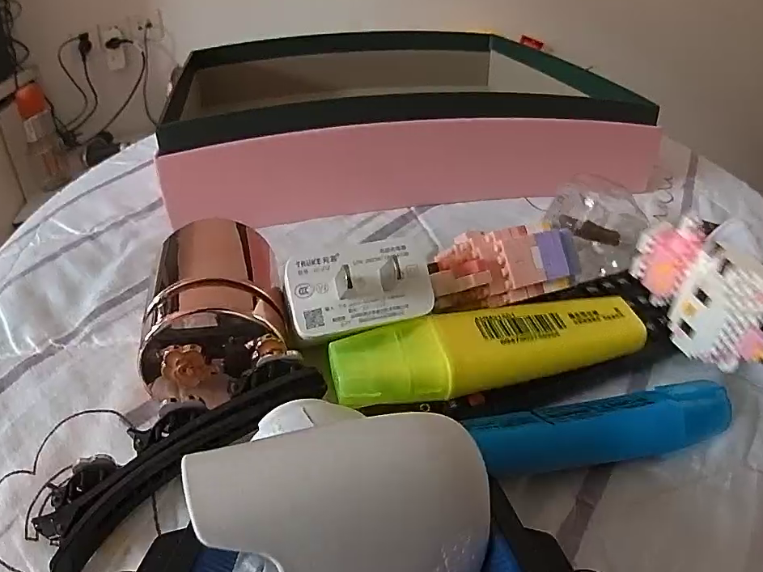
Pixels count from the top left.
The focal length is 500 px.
Measured across, the yellow highlighter @ (444, 354) comes to 0.023 meters.
distance from the yellow highlighter @ (444, 354) to the blue marker @ (660, 420) is roughly 0.064 meters
